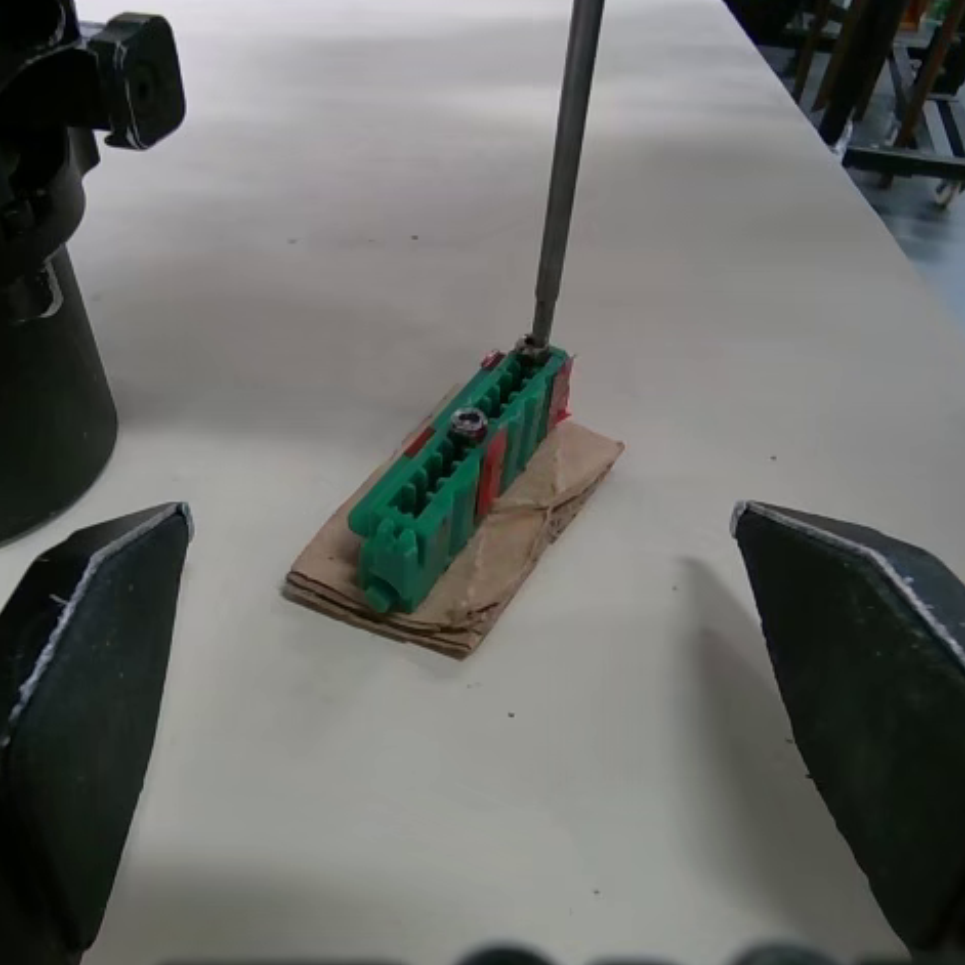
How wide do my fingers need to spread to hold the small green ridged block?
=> 1.3 cm
